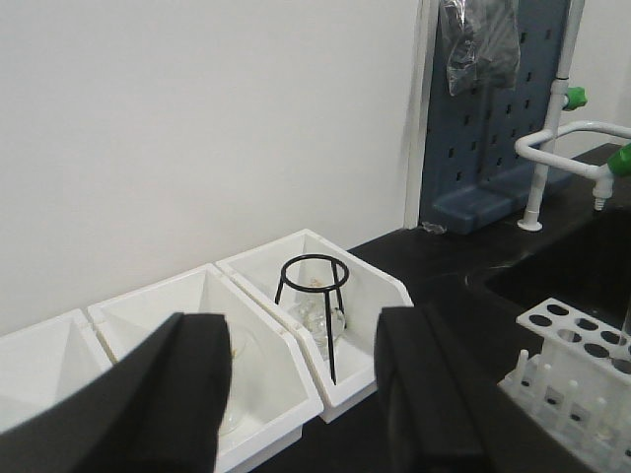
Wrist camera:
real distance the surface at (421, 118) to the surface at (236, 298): 49.5 cm
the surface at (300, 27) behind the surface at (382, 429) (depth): 13.7 cm
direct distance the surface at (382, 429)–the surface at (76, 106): 47.8 cm
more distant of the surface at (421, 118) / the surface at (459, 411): the surface at (421, 118)
